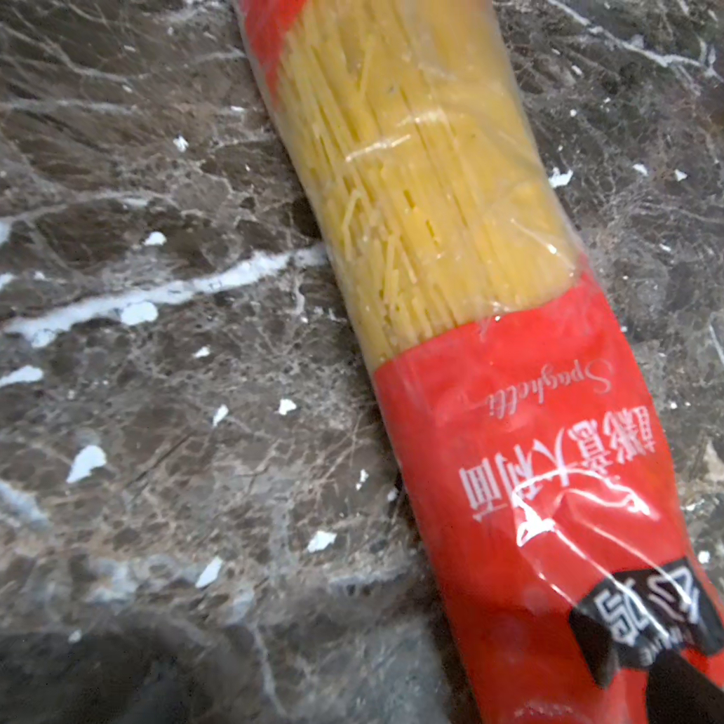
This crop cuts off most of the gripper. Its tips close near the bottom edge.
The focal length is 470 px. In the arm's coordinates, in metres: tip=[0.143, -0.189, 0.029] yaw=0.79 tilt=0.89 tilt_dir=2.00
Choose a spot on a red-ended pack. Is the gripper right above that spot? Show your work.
Red-ended pack: at (525, 431)
Going straight down, the gripper lands at: (366, 663)
Gap right in the image ≈ 0.024 m
Gap up in the image ≈ 0.048 m
Image right, in the arm's axes = (cos(yaw), sin(yaw)) = (cos(0.79), sin(0.79)) = (0.704, 0.710)
Image up, in the arm's axes = (-sin(yaw), cos(yaw)) = (-0.710, 0.704)
Move = gap right * image right + gap up * image up = 0.024 * (0.704, 0.710) + 0.048 * (-0.710, 0.704) = (-0.017, 0.051) m
Goal = tip + move = (0.143, -0.189) + (-0.017, 0.051) = (0.126, -0.138) m
Distance to move = sqrt((-0.017)^2 + 0.051^2) = 0.054 m
Lined up (within 0.02 m)? 0.054 >= 0.02, so no
